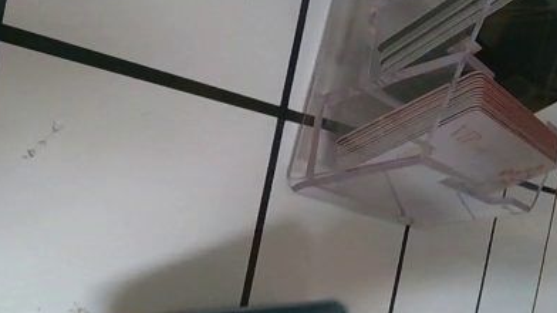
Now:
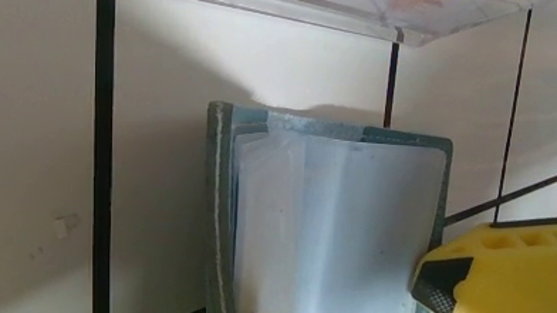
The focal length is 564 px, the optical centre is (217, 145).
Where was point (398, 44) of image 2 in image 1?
[409, 226]
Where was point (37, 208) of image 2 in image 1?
[217, 306]
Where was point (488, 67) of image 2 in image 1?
[467, 245]
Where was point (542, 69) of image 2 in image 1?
[505, 248]
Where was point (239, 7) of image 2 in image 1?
[327, 200]
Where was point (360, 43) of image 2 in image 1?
[386, 224]
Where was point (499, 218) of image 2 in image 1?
out of view
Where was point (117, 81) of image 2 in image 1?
[264, 239]
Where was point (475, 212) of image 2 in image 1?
out of view
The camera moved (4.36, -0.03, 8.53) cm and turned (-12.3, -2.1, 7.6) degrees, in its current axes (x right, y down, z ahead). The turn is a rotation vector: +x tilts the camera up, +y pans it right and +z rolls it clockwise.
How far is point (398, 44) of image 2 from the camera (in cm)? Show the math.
Same point in image 1: (409, 226)
Lens distortion: small
Corrected for the turn = (409, 226) rotated by (12.3, 2.1, -7.6) degrees = (433, 77)
Parallax in x = 433 - 398 = 35 px
Pixels from centre = 433 - 217 = 216 px
Depth = (focal length * move right - pixels from centre * move ahead) / parallax = (564 * 4.36 - 216 * 8.53) / 35 = (2459.04 - 1842.48) / 35 = 616.56 / 35 = 17.6 cm
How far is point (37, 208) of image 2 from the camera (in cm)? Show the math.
Same point in image 1: (217, 306)
Lens distortion: small
Corrected for the turn = (217, 306) rotated by (12.3, 2.1, -7.6) degrees = (250, 179)
Parallax in x = 250 - 37 = 213 px
Pixels from centre = 250 - 217 = 33 px
Depth = (focal length * move right - pixels from centre * move ahead) / parallax = (564 * 4.36 - 33 * 8.53) / 213 = (2459.04 - 281.49) / 213 = 2177.55 / 213 = 10.2 cm
